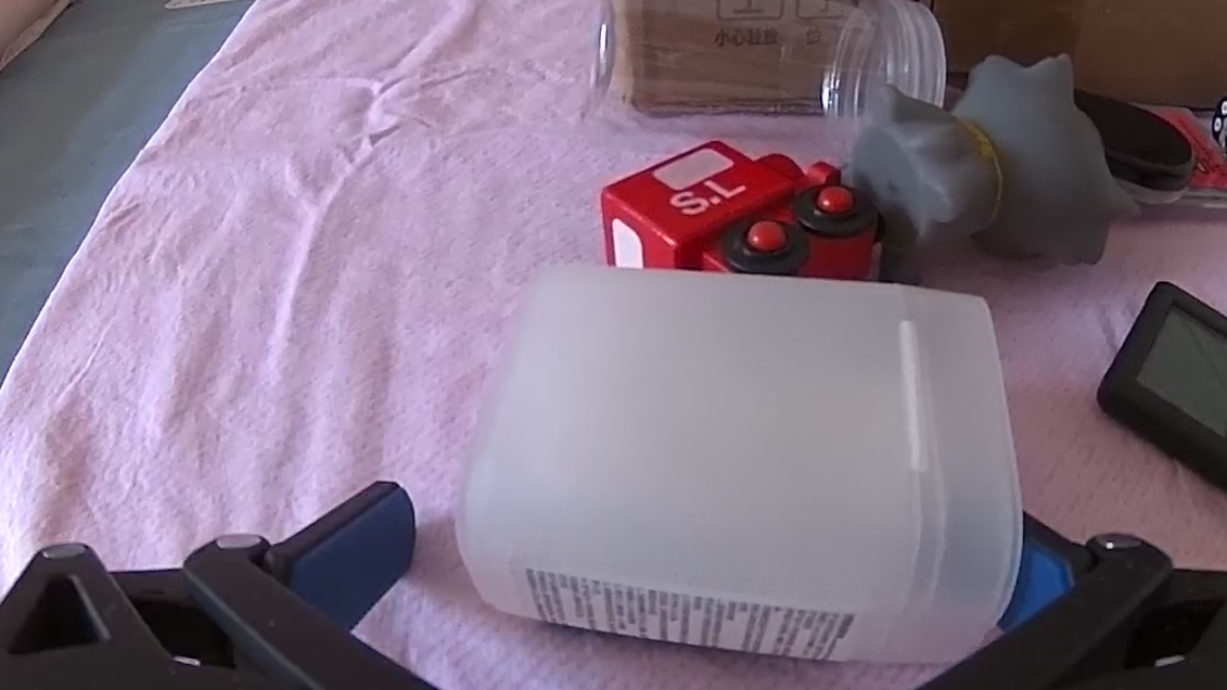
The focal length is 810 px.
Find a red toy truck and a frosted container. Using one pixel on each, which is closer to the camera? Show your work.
Red toy truck: pixel (710, 209), depth ≈ 17.6 cm
Frosted container: pixel (752, 463), depth ≈ 11.2 cm
Depths: 11.2 < 17.6
Closer: frosted container
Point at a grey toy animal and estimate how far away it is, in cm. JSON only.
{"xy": [1005, 169], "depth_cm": 18.1}
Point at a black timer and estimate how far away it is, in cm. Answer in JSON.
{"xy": [1191, 381], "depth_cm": 16.6}
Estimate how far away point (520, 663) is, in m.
0.130
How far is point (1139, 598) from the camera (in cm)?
7.7
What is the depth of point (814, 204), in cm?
17.7
